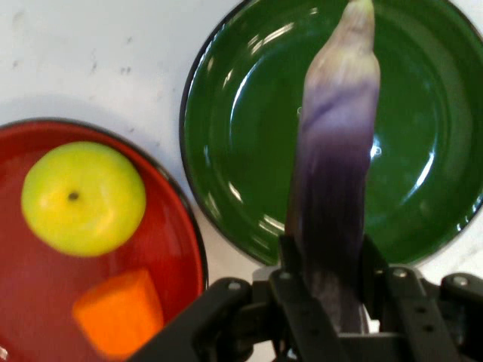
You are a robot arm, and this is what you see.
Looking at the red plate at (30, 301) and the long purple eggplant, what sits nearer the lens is the long purple eggplant.
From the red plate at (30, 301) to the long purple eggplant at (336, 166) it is 32.7cm.
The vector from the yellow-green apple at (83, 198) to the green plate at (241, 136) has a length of 12.5cm.
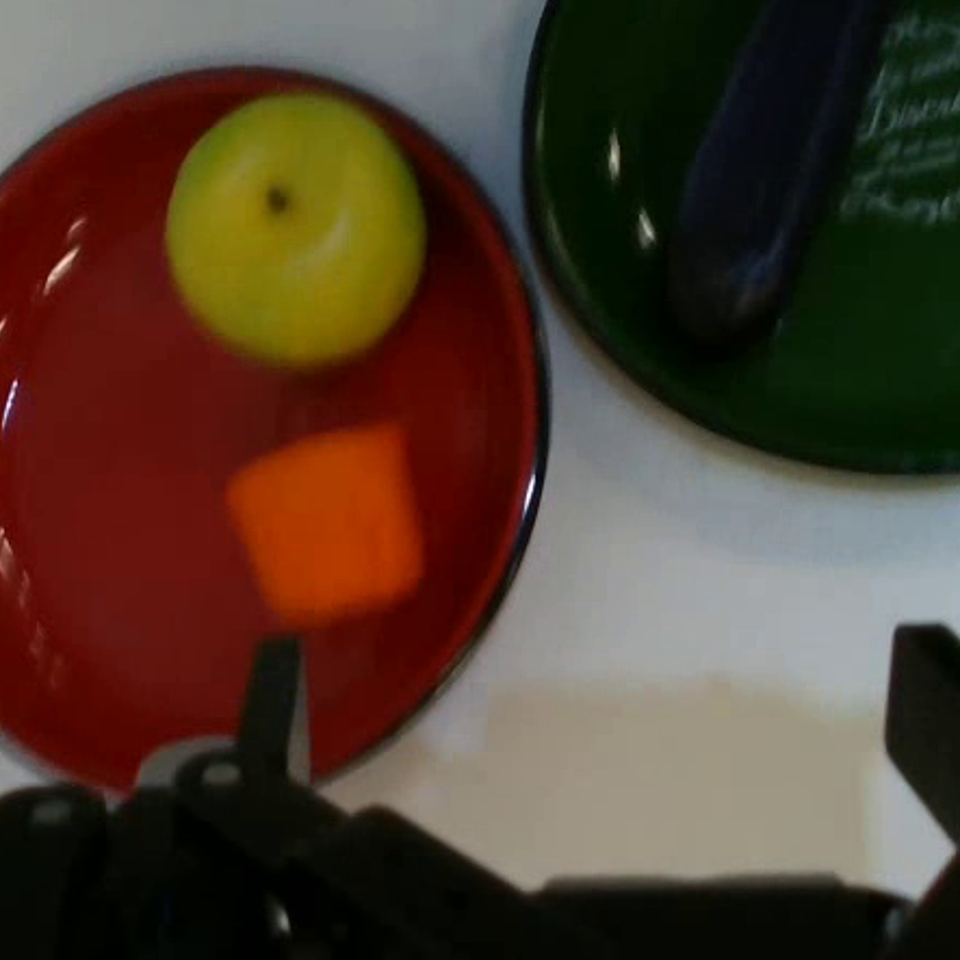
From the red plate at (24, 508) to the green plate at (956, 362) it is 31.9cm.
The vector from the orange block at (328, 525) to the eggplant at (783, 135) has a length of 17.6cm.
